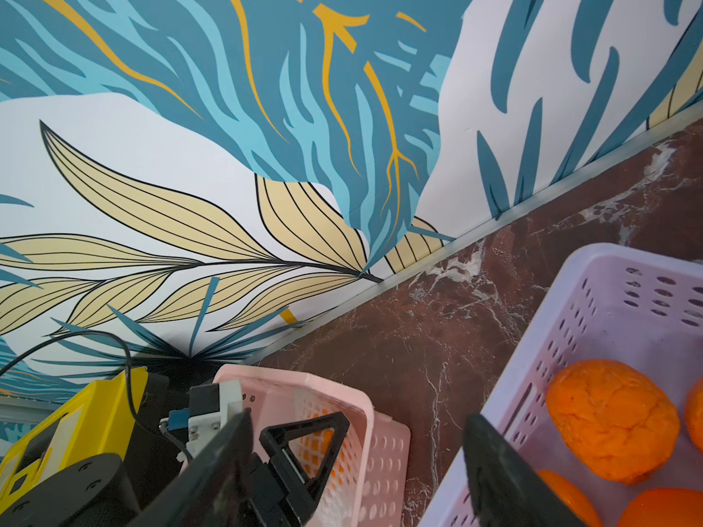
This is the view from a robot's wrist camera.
Prompt: Moving the orange at [614, 416] which way, right or left, would make it more off-centre in the picture?
Response: Right.

Prompt: Which gripper side, left or right, should face away from the orange at [614, 416] for a sideways push, as the camera sees it?
Response: Left.

Prompt: Suppose the pink basket at [667, 315] gets flicked horizontally so it leaves the picture as soon as possible. Does it go left or right?
Response: Right.

